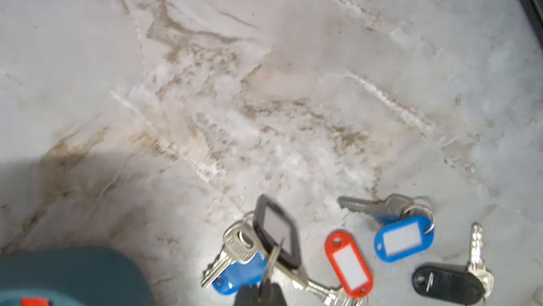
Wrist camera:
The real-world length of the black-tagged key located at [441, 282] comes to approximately five centimetres.
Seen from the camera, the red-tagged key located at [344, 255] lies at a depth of twenty-two centimetres.
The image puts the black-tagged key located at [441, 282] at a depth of twenty-two centimetres.
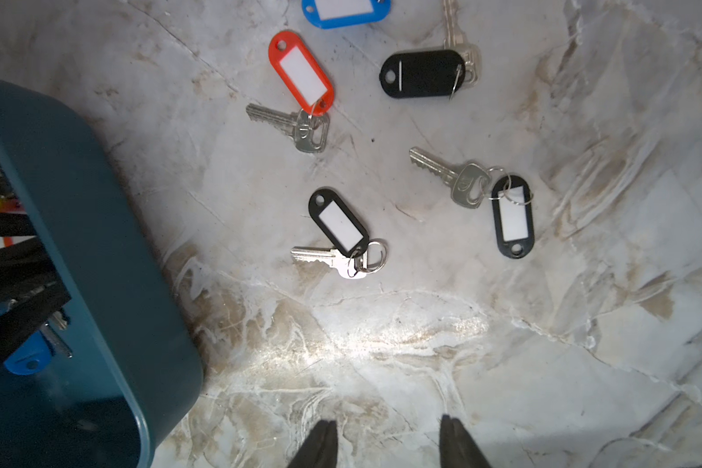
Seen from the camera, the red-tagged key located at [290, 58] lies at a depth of eighteen centimetres.
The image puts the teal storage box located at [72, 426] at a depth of twenty-four centimetres.
